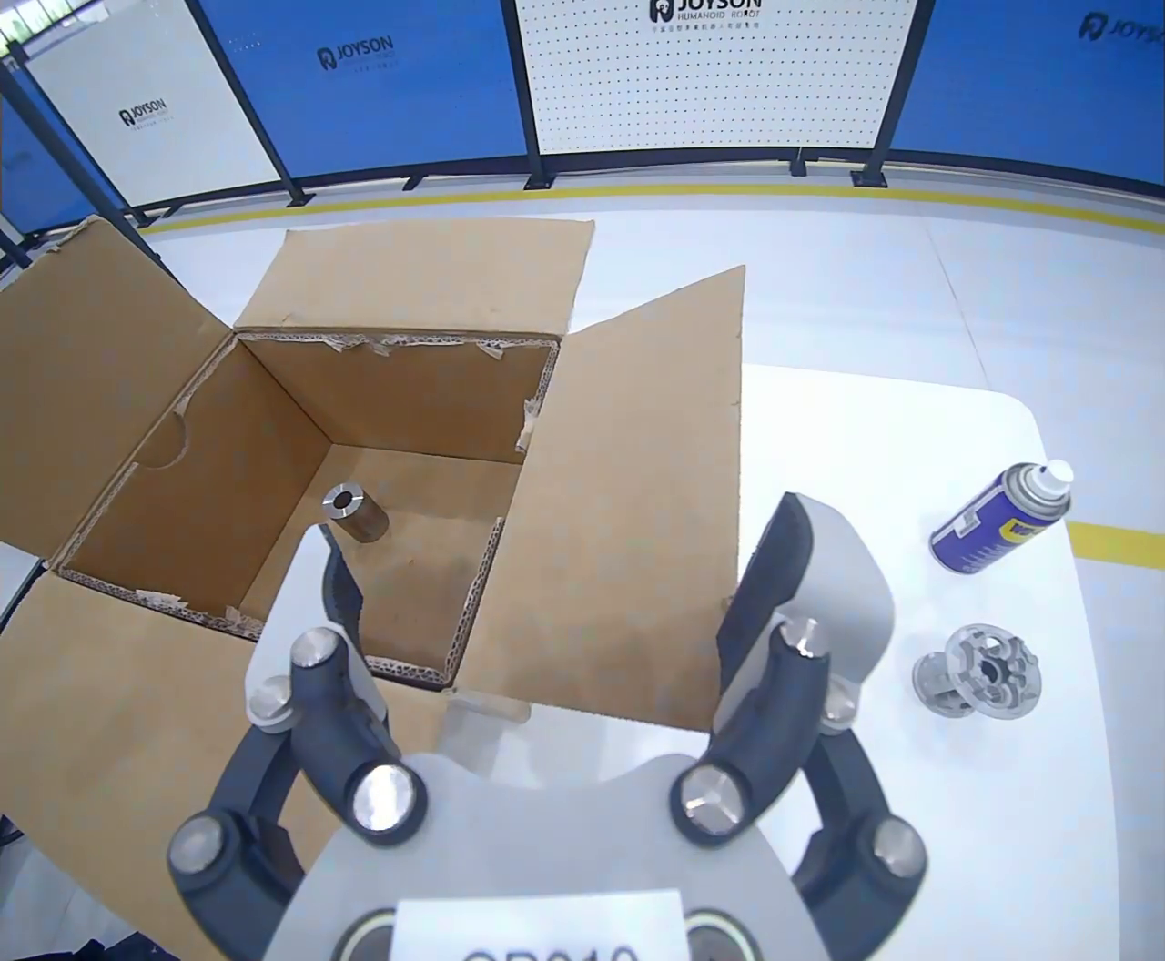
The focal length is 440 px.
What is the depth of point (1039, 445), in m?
0.373
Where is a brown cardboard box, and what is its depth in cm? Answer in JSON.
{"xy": [552, 479], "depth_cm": 23.3}
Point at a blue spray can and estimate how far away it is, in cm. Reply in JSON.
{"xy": [1025, 499], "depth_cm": 26.0}
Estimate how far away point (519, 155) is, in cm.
209.9
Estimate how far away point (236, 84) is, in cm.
200.1
